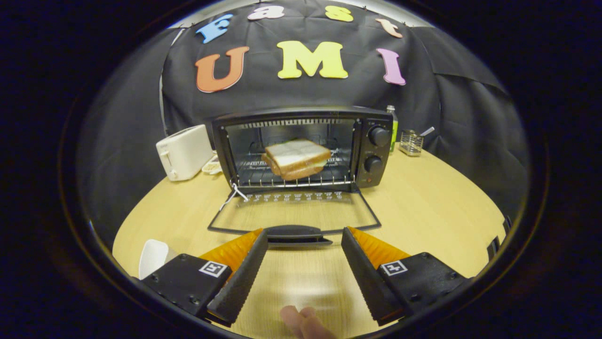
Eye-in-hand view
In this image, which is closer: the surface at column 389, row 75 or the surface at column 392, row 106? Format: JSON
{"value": "surface at column 392, row 106"}

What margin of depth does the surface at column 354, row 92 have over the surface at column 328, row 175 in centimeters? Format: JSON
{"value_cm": 32.8}

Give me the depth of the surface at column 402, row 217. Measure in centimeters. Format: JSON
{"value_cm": 23.3}

